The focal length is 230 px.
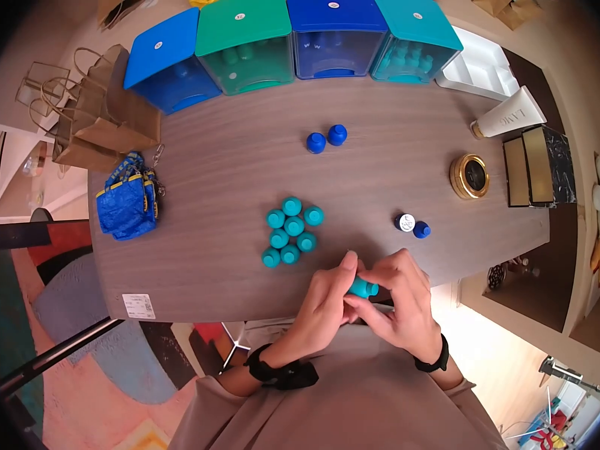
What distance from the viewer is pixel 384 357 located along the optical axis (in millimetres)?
349

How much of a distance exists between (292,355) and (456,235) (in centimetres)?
31.0

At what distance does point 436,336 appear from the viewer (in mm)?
246

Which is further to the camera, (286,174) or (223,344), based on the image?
(223,344)

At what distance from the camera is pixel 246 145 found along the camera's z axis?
1.046ft

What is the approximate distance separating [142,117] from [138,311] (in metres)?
0.347

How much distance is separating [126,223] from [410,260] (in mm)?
382

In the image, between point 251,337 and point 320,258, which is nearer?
point 320,258

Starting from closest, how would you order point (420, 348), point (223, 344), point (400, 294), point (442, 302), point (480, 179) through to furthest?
point (400, 294), point (420, 348), point (480, 179), point (223, 344), point (442, 302)

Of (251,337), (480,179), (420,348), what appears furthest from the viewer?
(251,337)

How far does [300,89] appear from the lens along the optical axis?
31.4 cm

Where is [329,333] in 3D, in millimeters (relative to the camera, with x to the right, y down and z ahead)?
(30, 114, 223)

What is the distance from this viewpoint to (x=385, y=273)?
20.3 centimetres

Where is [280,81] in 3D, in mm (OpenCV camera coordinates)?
(-32, -222, 305)

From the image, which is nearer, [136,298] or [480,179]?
[480,179]

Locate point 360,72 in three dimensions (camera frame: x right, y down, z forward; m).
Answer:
(0.095, -0.246, 0.301)

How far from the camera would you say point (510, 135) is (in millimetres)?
281

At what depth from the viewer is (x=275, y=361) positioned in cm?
24.4

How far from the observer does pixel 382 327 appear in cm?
22.6

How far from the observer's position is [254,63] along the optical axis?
305 mm

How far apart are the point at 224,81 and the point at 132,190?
0.748 feet

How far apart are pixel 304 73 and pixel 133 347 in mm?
768

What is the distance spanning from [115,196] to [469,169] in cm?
56.5
